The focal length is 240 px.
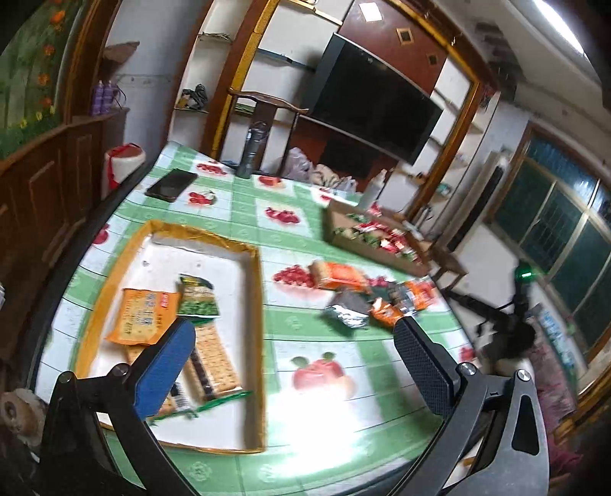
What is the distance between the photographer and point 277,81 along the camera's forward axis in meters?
1.333

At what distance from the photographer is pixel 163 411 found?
15.6cm

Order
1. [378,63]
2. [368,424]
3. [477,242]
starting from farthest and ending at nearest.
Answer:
[477,242] > [378,63] > [368,424]

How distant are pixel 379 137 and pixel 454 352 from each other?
1.775 metres

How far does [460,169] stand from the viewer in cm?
216.9

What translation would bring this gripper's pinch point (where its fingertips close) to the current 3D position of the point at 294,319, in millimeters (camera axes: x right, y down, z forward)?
(1, 65, 203)

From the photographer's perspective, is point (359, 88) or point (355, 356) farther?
point (359, 88)

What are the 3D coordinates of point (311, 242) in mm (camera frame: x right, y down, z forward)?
(39, -19, 520)

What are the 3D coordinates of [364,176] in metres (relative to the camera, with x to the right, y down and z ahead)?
(0.648, -0.685, 2.045)

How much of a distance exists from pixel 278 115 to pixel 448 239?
8.364 feet

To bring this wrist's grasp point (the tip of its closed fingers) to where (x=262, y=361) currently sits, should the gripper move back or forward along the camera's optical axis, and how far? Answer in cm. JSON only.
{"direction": "forward", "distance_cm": 10.1}

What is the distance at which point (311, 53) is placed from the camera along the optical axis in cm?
123.4

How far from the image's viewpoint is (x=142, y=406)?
0.180 feet

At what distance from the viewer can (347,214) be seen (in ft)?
2.298

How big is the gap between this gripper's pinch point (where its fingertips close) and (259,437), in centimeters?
15.4

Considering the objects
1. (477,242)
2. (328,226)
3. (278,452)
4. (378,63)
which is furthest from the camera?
(477,242)

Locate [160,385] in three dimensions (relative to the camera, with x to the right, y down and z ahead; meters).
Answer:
(-0.052, 0.053, 0.070)

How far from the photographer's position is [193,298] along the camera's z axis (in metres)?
0.273

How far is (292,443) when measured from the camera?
189 mm

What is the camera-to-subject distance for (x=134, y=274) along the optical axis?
273 millimetres

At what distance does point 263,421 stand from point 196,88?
167.8 cm

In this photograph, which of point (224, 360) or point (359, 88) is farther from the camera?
point (359, 88)

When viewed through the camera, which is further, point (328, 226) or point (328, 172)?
point (328, 172)

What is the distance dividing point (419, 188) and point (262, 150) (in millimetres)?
1966

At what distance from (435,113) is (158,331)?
239.7 centimetres

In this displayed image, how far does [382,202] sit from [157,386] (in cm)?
253.1

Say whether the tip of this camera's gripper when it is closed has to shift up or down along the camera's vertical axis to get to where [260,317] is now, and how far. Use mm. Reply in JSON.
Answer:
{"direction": "down", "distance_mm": 45}
